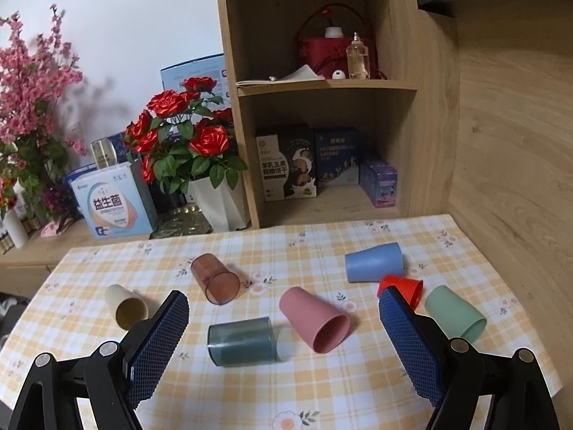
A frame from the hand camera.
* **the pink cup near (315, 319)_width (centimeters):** 6.5
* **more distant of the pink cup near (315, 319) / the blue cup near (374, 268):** blue cup
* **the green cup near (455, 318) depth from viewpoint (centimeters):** 31.4
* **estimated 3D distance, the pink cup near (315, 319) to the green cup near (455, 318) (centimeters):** 21.7
